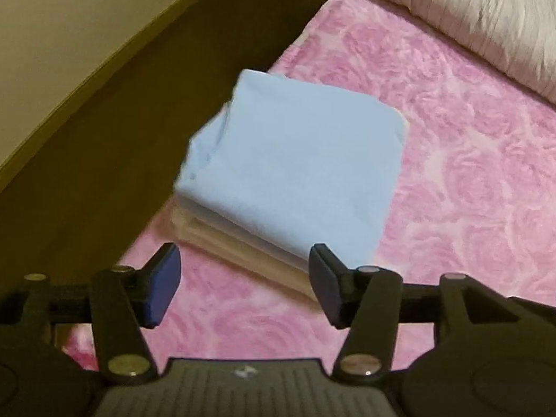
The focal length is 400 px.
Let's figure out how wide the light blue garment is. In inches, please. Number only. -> 9.9
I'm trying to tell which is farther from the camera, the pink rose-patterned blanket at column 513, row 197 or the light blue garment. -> pink rose-patterned blanket
